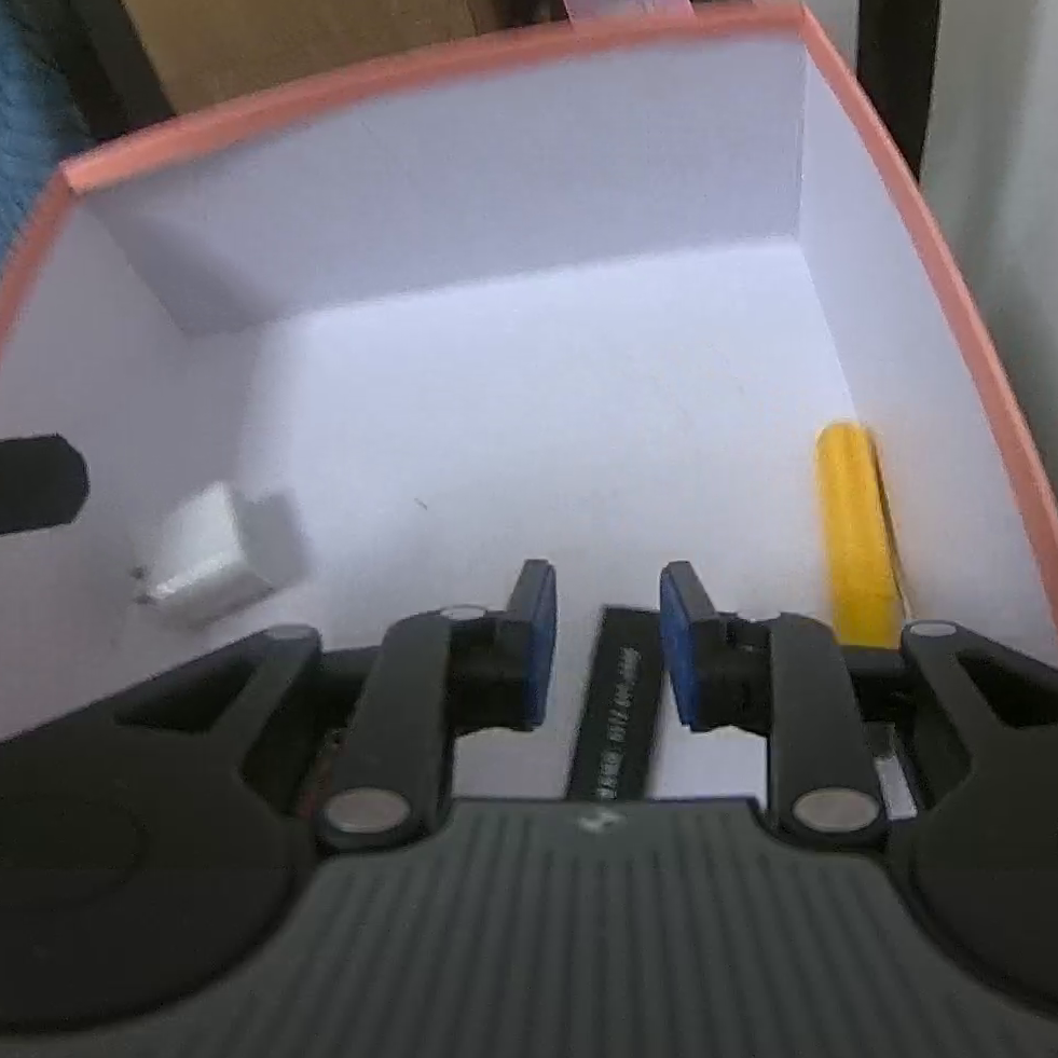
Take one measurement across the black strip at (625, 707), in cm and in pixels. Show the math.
True span ~ 2.2 cm
Edges: (584, 700), (659, 714)
Span in the image = sqrt((659 - 584)**2 + (714 - 700)**2) = 76 px
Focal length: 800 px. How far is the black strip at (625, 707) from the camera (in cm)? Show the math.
Distance from the camera = focal length * true span / span in the image = 800 * 2.2 / 76 = 23.2 cm
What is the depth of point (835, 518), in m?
0.23
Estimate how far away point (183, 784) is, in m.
0.06
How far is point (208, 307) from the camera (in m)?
0.30
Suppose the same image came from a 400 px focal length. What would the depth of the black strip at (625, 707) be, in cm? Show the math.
Distance from the camera = focal length * true span / span in the image = 400 * 2.2 / 76 = 11.6 cm
